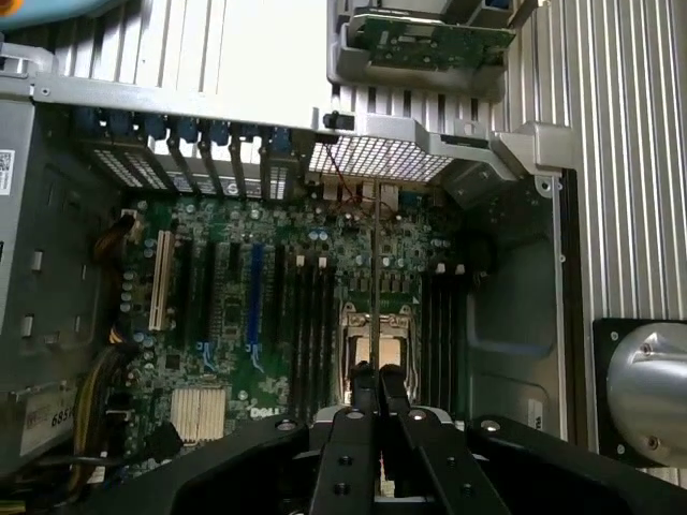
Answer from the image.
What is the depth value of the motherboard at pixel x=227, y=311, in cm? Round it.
Maybe 38cm.
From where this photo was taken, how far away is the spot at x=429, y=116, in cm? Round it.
That's 47cm.
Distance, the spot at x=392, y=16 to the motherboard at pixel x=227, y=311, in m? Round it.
I'd say 0.31m.
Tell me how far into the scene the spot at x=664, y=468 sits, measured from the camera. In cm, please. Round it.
Close to 46cm.
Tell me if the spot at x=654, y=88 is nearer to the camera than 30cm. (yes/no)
No
